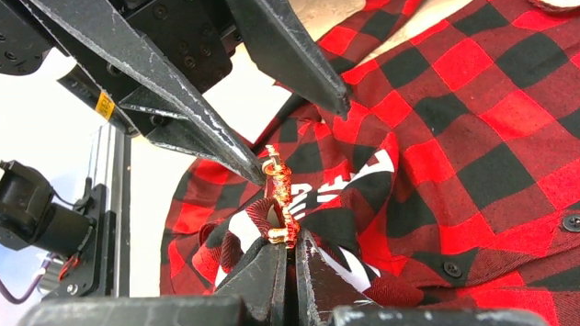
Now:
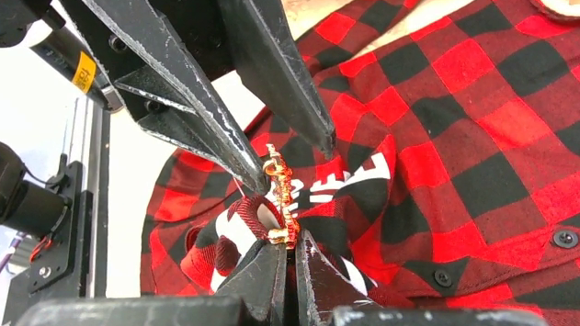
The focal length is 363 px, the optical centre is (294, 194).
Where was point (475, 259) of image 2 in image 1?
[484, 249]
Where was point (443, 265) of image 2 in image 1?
[452, 257]
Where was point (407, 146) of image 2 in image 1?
[411, 145]
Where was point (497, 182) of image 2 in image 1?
[502, 172]
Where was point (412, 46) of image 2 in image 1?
[412, 50]
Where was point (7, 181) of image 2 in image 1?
[37, 203]
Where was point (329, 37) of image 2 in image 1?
[332, 49]
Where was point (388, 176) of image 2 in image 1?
[391, 169]
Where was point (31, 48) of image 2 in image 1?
[58, 80]
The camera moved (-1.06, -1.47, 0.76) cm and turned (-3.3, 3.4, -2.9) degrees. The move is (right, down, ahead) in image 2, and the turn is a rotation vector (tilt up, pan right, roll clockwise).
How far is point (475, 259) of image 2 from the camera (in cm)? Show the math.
Same point in image 1: (484, 249)
Lens distortion: small
Without the rotation = (484, 249) rotated by (3.3, -3.4, 2.9) degrees = (454, 235)
Parallax in y = 235 − 259 = -24 px
Pixels from centre = 235 − 194 = 41 px
Depth = (focal length × move down − pixels from centre × move ahead) / parallax = (363 × (-1.47) − 41 × 0.76) / (-24) = (-533.61 − 31.16) / (-24) = -564.77 / (-24) = 23.5 cm
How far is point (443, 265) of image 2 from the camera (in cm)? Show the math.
Same point in image 1: (452, 257)
Lens distortion: small
Without the rotation = (452, 257) rotated by (3.3, -3.4, 2.9) degrees = (423, 242)
Parallax in y = 242 − 265 = -23 px
Pixels from centre = 242 − 194 = 48 px
Depth = (focal length × move down − pixels from centre × move ahead) / parallax = (363 × (-1.47) − 48 × 0.76) / (-23) = (-533.61 − 36.48) / (-23) = -570.09 / (-23) = 24.8 cm
